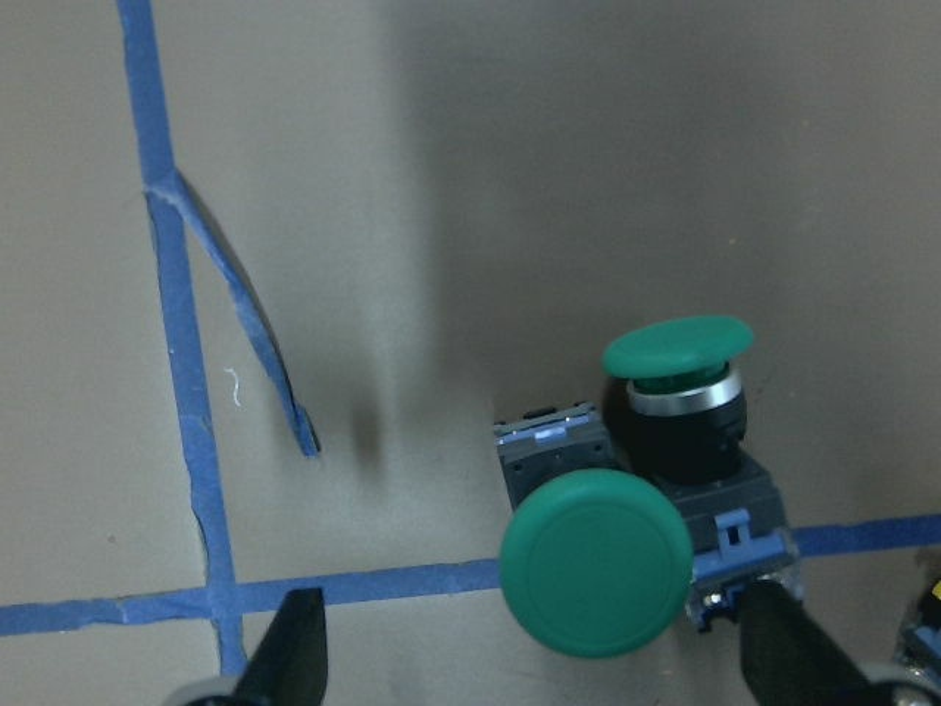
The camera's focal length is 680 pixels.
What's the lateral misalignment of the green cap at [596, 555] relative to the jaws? right: 11 mm
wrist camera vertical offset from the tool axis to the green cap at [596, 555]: up: 22 mm
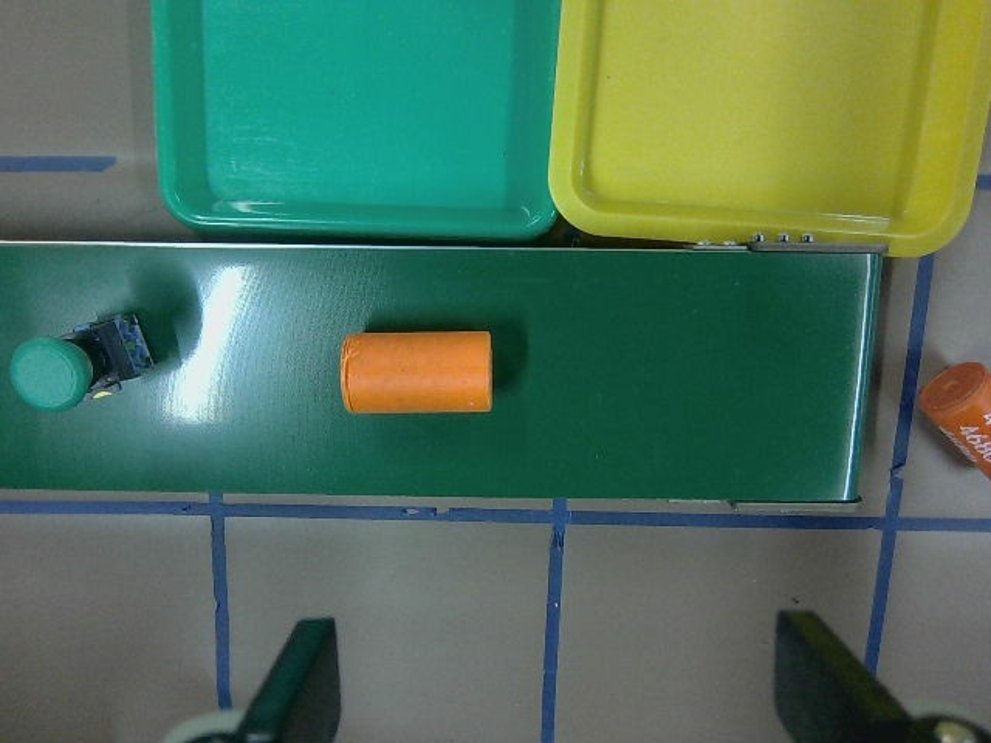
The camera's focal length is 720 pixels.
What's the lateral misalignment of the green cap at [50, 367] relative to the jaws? left: 246 mm
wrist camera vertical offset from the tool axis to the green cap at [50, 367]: up: 36 mm
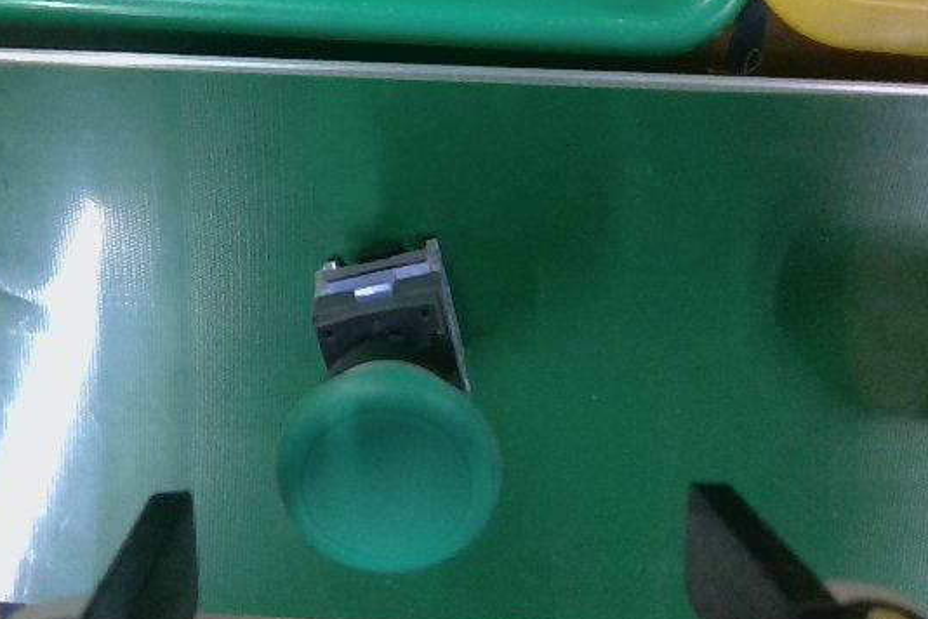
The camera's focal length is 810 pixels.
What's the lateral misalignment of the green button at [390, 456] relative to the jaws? left: 9 mm
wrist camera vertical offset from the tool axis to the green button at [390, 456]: up: 16 mm
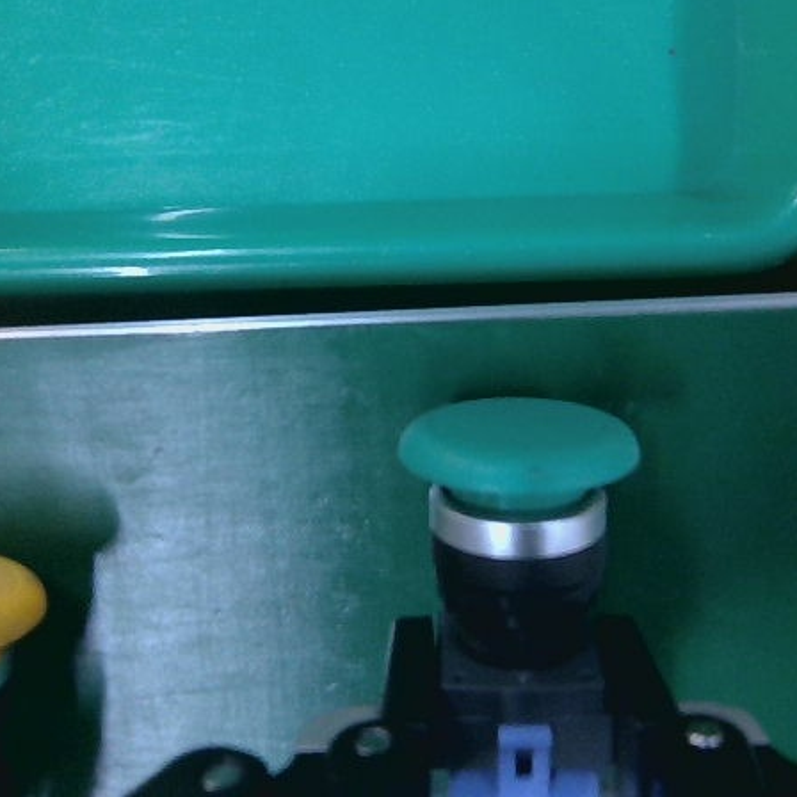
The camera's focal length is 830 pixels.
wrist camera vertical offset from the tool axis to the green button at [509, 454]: up: 47 mm
